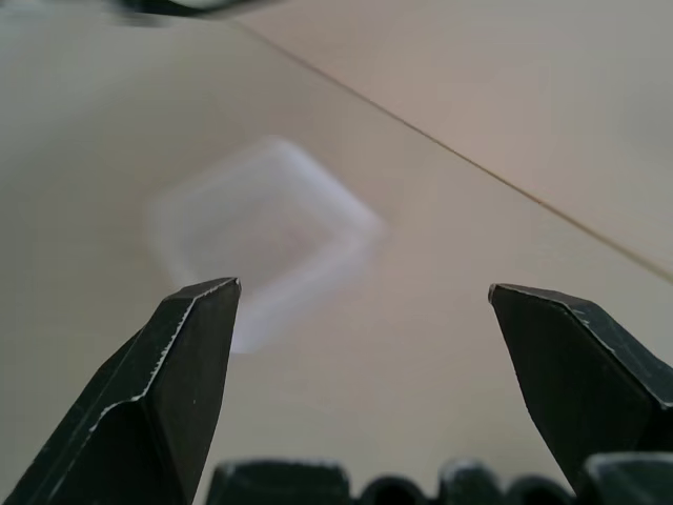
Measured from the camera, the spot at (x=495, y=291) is ten centimetres away.
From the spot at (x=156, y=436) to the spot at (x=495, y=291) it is eight centimetres.
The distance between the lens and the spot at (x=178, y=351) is seven centimetres.
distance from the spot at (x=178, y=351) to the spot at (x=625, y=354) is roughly seven centimetres
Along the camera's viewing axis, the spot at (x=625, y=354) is six centimetres out.
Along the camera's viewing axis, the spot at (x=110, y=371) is six centimetres out.
